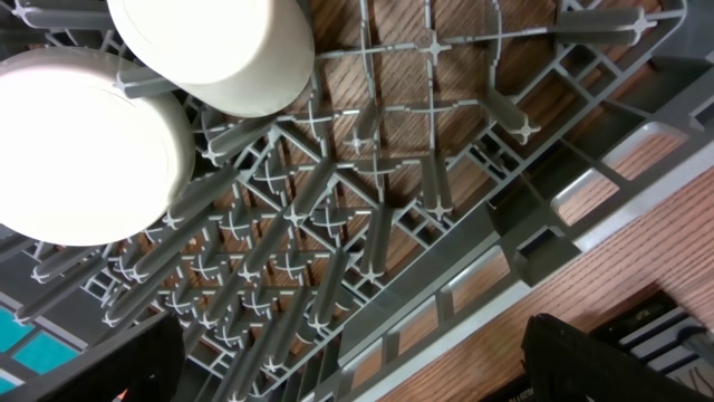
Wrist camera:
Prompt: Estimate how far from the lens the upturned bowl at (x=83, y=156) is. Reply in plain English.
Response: The distance from the camera to the upturned bowl at (x=83, y=156) is 18.9 cm.

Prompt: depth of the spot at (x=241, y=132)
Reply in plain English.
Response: The spot at (x=241, y=132) is at a depth of 20.5 cm.

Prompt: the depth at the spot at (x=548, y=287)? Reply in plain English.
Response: The estimated depth of the spot at (x=548, y=287) from the camera is 29.4 cm.

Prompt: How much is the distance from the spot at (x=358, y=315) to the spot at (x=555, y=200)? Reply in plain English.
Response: The real-world distance between the spot at (x=358, y=315) and the spot at (x=555, y=200) is approximately 17.9 cm.

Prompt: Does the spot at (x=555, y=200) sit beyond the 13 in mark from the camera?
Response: No.

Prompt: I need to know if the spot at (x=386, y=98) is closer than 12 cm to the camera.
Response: No.

